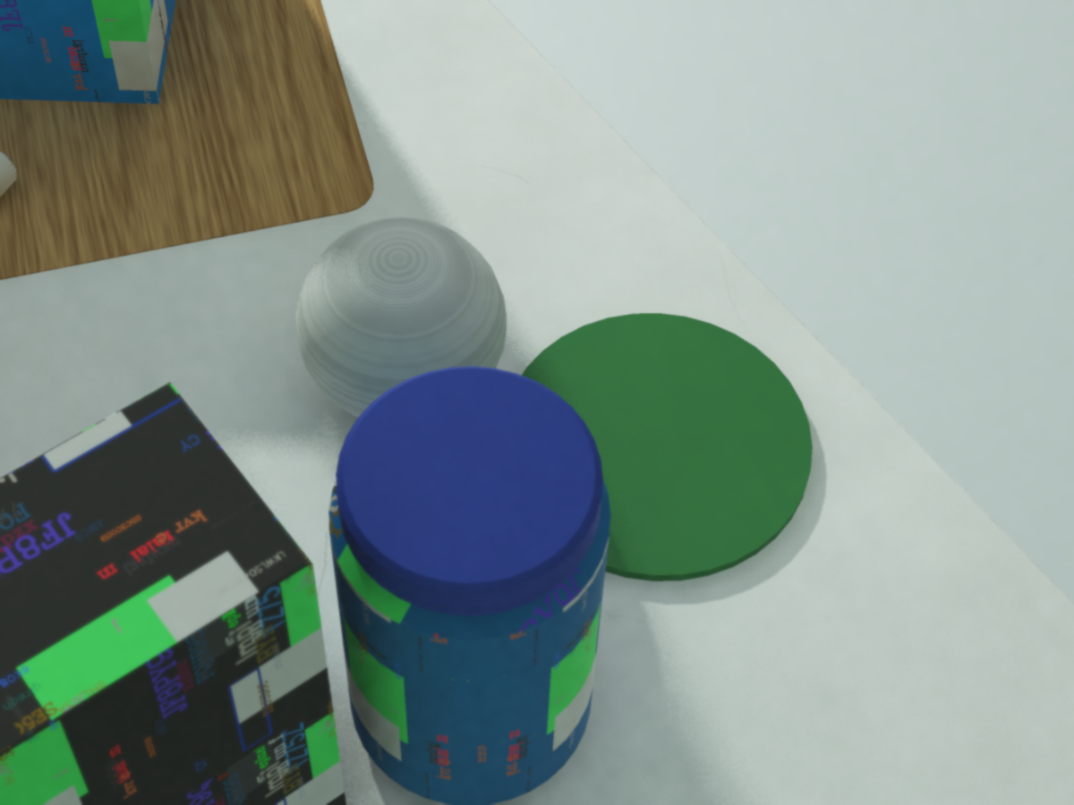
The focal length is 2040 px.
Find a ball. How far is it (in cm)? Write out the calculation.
Position in the image: (396, 309)
Opposite edges: (298, 342), (493, 273)
Size in pixels = √((493 - 298)² + (342 - 273)²) = 207 px
True size ≈ 6.4 cm
Distance from the camera = focal length · true size / size in pixels = 2040 · 6.4 / 207 = 63.1 cm
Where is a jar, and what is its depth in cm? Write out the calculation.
Position in the image: (470, 581)
Opposite edges: (334, 572), (601, 599)
Size in pixels = √((601 - 334)² + (599 - 572)²) = 268 px
True size ≈ 6.9 cm
Distance from the camera = focal length · true size / size in pixels = 2040 · 6.9 / 268 = 52.5 cm
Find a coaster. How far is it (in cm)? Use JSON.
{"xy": [683, 440], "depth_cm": 66.1}
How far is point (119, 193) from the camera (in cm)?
71.6
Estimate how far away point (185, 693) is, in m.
0.452
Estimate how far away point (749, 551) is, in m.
0.639
